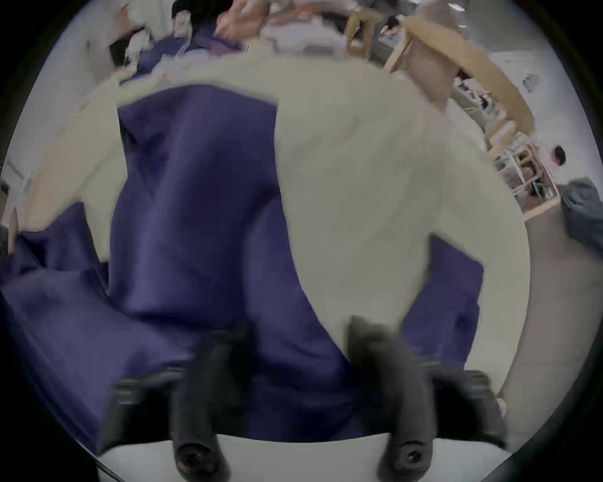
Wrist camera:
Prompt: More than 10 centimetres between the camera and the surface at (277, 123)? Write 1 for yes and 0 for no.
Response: 1

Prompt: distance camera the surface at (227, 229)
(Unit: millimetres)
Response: 122 millimetres

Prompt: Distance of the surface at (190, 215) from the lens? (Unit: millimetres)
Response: 118 millimetres

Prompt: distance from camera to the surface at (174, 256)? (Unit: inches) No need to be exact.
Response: 4 inches

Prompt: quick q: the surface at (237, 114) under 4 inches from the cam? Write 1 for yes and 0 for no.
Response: 0

